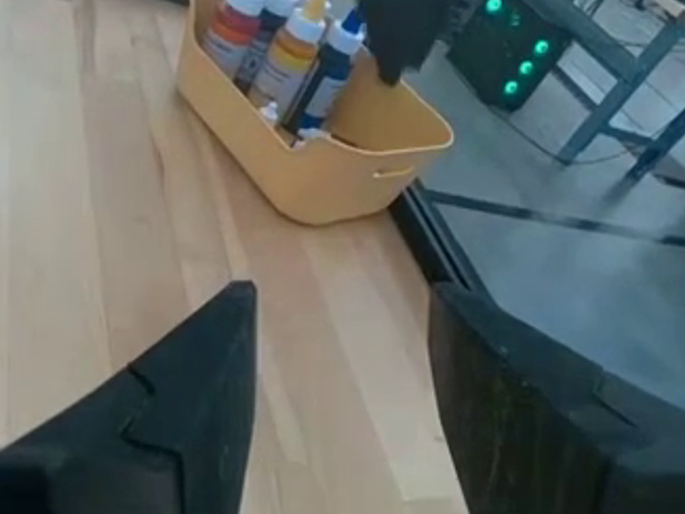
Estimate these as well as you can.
Q1. The spot at <121, 81> — depth (m)? Round it.
A1. 0.50 m.

Q2. what is distance of the spot at <481, 38> to the camera
[m] Round it.
A2. 3.50 m.

Q3. How far is the spot at <629, 354> from where the picture was taken (m)? Round it.
A3. 2.38 m.

Q4. Can you tell how far the spot at <513, 51> is from the camera (m)? Round it.
A4. 3.38 m.

Q5. is the spot at <378, 213> further away than 0.99 m from cam
Return a boolean.
A5. False

Q6. How far is the spot at <24, 432> from me, looking through this camera (m)? Round it.
A6. 0.28 m.

Q7. depth from camera for the spot at <243, 112>
[m] Round it.
A7. 0.47 m.

